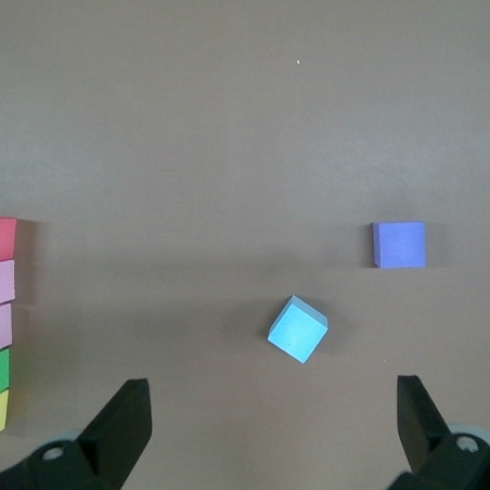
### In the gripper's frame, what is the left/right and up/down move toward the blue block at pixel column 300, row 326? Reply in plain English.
Aligning the claw with the blue block at pixel column 300, row 326 in the tool frame takes 0.5 in to the right and 4.4 in down.

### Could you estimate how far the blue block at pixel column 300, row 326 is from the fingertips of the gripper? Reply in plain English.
Measured from the fingertips, the blue block at pixel column 300, row 326 is 15.8 in away.

